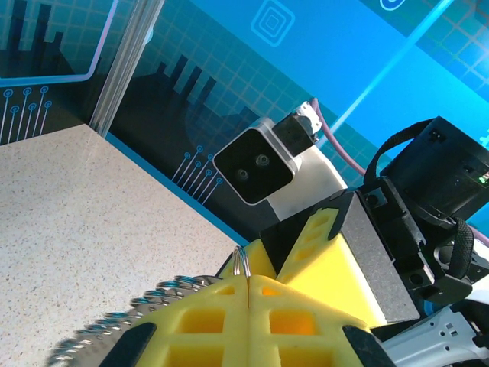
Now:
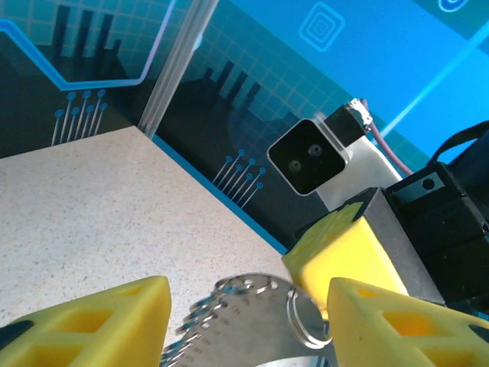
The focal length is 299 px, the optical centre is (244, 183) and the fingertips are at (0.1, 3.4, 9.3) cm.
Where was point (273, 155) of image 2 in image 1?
[220, 163]
